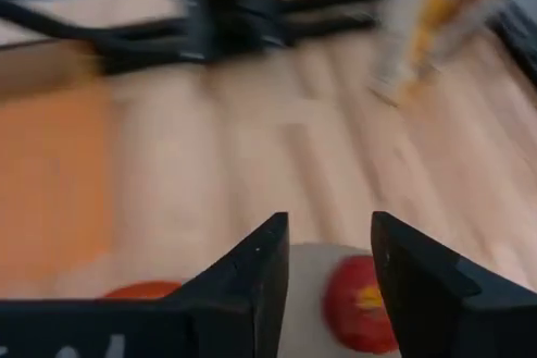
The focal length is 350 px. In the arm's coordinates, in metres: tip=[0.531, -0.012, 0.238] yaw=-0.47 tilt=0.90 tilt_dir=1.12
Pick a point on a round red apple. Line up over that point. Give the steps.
Round red apple: pixel (352, 304)
Where the gripper would land: (320, 314)
Offset right in the image ≈ 0.023 m
Offset up in the image ≈ 0.004 m
Image right, in the arm's axes = (cos(yaw), sin(yaw)) = (cos(-0.47), sin(-0.47)) = (0.892, -0.453)
Image up, in the arm's axes = (-sin(yaw), cos(yaw)) = (0.453, 0.892)
Move = offset right × image right + offset up × image up = 0.023 × (0.892, -0.453) + 0.004 × (0.453, 0.892) = (0.022, -0.007) m
New position = tip + move = (0.531, -0.012) + (0.022, -0.007) = (0.553, -0.019) m
Distance to move = √(0.022² + (-0.007)²) = 0.023 m
Already lined up (within 0.02 m)? 0.023 ≥ 0.02, so no
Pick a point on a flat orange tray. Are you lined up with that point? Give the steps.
Flat orange tray: pixel (21, 184)
Where the gripper would land: (320, 314)
Offset right in the image ≈ -0.324 m
Offset up in the image ≈ 0.139 m
Image right, in the arm's axes = (cos(yaw), sin(yaw)) = (cos(-0.47), sin(-0.47)) = (0.892, -0.453)
Image up, in the arm's axes = (-sin(yaw), cos(yaw)) = (0.453, 0.892)
Move = offset right × image right + offset up × image up = -0.324 × (0.892, -0.453) + 0.139 × (0.453, 0.892) = (-0.226, 0.271) m
New position = tip + move = (0.531, -0.012) + (-0.226, 0.271) = (0.305, 0.259) m
Distance to move = √((-0.226)² + 0.271²) = 0.353 m
Lined up (within 0.02 m)? 0.353 ≥ 0.02, so no
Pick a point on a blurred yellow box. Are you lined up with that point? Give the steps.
Blurred yellow box: pixel (446, 15)
Where the gripper would land: (320, 314)
Offset right in the image ≈ 0.140 m
Offset up in the image ≈ 0.287 m
Image right, in the arm's axes = (cos(yaw), sin(yaw)) = (cos(-0.47), sin(-0.47)) = (0.892, -0.453)
Image up, in the arm's axes = (-sin(yaw), cos(yaw)) = (0.453, 0.892)
Move = offset right × image right + offset up × image up = 0.140 × (0.892, -0.453) + 0.287 × (0.453, 0.892) = (0.255, 0.193) m
New position = tip + move = (0.531, -0.012) + (0.255, 0.193) = (0.786, 0.181) m
Distance to move = √(0.255² + 0.193²) = 0.320 m
Lined up (within 0.02 m)? 0.320 ≥ 0.02, so no
